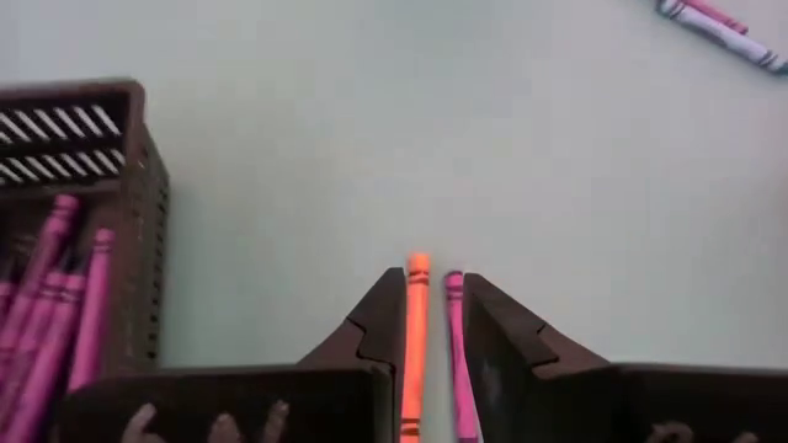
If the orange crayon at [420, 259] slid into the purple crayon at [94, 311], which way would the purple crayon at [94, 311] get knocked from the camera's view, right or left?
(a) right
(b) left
(b) left
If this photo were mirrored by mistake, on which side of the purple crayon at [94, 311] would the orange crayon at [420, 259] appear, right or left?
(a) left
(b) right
(a) left
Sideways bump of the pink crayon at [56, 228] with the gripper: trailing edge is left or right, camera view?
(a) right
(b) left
(a) right
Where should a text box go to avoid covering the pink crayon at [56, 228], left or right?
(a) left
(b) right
(b) right
